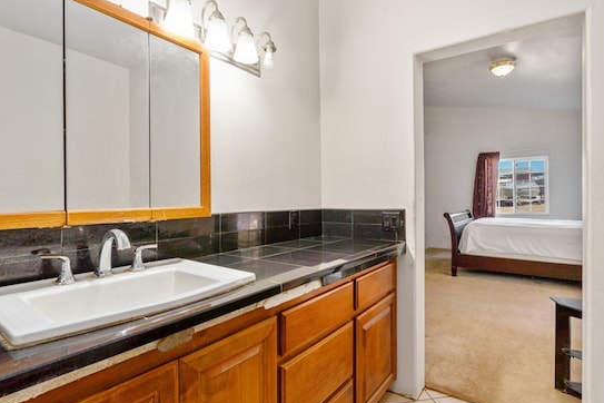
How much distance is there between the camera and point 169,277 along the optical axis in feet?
4.01

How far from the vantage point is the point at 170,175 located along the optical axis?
4.63 ft

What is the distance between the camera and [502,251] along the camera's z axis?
4104 mm

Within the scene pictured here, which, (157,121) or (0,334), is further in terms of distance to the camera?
(157,121)

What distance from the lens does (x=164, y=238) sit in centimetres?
135

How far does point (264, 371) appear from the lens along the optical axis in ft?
3.25

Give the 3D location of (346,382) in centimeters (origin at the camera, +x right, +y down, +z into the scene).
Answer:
(19, 77, 138)

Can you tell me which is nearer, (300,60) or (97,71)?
(97,71)

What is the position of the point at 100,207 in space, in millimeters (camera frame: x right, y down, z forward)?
(-704, 22, 1184)

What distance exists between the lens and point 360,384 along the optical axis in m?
1.46

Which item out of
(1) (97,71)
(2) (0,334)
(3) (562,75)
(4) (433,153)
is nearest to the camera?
(2) (0,334)

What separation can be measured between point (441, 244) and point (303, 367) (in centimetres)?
603

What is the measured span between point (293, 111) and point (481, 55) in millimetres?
2509

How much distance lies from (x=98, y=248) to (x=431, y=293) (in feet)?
11.1

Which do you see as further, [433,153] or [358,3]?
[433,153]

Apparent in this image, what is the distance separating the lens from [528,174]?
6009 mm

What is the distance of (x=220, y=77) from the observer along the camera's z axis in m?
1.60

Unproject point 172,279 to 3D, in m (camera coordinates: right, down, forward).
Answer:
(-0.47, 0.29, 1.23)

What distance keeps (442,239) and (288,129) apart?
545 cm

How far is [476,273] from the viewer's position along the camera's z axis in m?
4.45

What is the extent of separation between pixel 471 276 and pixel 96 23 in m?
4.61

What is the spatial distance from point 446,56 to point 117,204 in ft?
5.95

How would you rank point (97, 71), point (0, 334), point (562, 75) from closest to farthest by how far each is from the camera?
point (0, 334) → point (97, 71) → point (562, 75)
